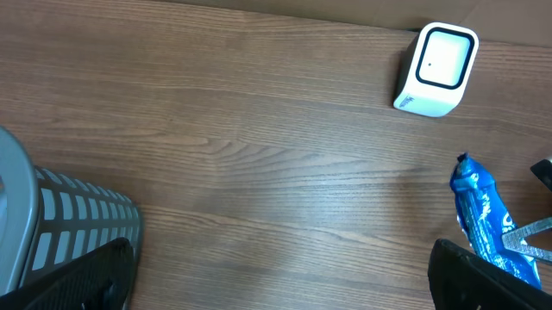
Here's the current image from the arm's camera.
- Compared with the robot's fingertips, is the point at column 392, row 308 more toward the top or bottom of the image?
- Bottom
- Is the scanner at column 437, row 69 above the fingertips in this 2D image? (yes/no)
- Yes
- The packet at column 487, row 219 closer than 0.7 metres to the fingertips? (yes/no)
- Yes
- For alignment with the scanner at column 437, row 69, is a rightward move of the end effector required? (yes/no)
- Yes
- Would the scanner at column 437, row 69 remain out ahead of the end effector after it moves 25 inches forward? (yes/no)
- No
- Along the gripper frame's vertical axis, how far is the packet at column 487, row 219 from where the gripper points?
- Down: 0.127 metres
